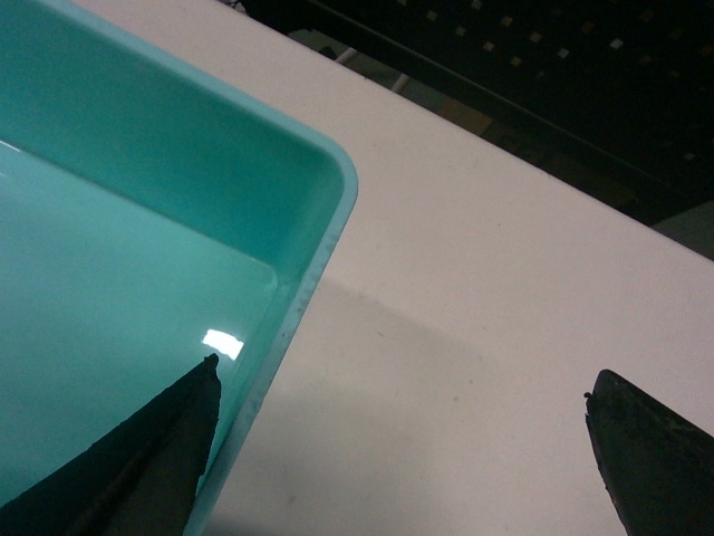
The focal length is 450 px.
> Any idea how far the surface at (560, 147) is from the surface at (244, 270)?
About 540 mm
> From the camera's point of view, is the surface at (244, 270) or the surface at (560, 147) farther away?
The surface at (560, 147)
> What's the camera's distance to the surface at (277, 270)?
About 199 mm
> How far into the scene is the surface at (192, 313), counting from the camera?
About 188 mm
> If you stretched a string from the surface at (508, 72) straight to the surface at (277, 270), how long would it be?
About 458 mm
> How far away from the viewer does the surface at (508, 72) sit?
About 527 mm
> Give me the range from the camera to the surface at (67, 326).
About 176 mm
